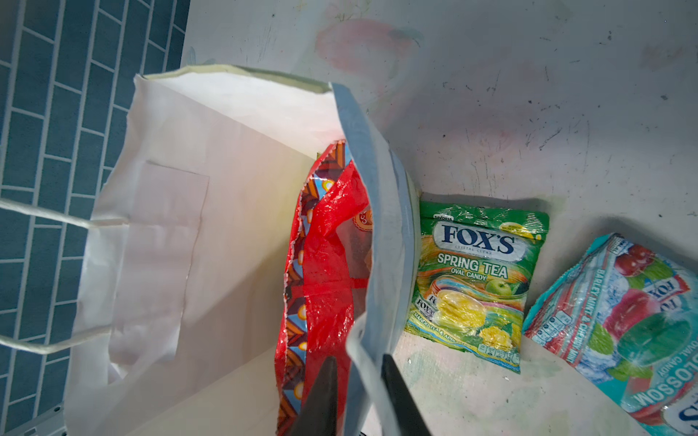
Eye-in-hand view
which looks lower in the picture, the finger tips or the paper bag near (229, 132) the finger tips
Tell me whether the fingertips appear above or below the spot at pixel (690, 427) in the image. above
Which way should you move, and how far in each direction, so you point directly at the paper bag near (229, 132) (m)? 0.080 to the left; 0.068 up
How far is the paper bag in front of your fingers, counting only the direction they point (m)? 0.109
